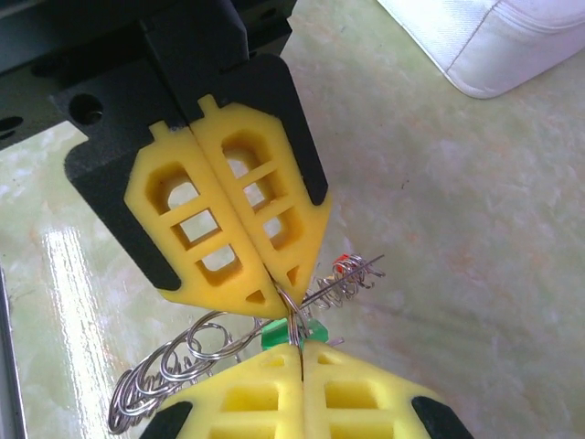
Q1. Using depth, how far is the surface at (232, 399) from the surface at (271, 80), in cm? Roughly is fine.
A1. I get 7cm.

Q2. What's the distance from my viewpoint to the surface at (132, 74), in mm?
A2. It's about 73mm away.

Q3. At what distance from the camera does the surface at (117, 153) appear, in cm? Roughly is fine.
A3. It's about 7cm away.

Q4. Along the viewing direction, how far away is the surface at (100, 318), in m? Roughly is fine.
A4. It's 0.26m away.

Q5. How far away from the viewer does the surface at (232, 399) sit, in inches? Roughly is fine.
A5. It's about 3in away.

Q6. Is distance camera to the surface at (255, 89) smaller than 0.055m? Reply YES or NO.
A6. NO.

